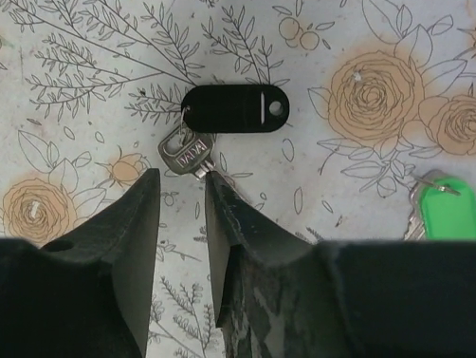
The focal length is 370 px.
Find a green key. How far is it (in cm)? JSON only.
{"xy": [444, 201], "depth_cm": 15.9}
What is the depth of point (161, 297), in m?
0.19
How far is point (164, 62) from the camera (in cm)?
17.1
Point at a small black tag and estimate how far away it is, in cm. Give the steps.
Position in the image: (216, 108)
Opposite edges: (182, 108), (288, 108)
Apparent span = 288 - 182 = 106 px
True span ≈ 4.7 cm
Distance = focal length · true span / apparent span = 370 · 4.7 / 106 = 16.4 cm
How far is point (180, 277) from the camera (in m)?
0.19
